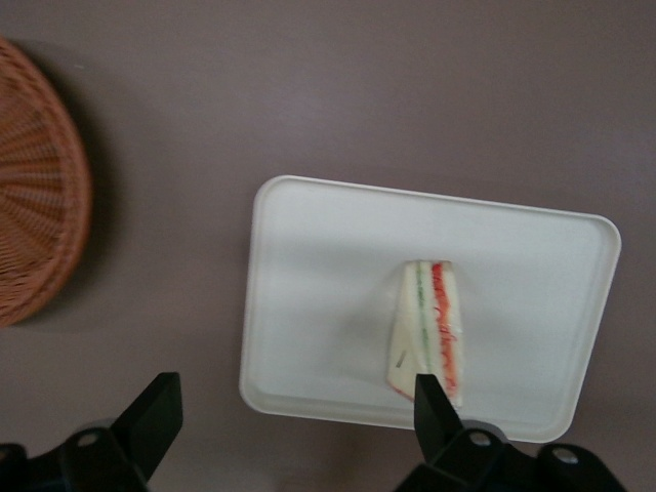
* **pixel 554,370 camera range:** 0.443m
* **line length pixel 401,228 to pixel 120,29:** 0.332m
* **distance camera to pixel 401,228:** 0.411m
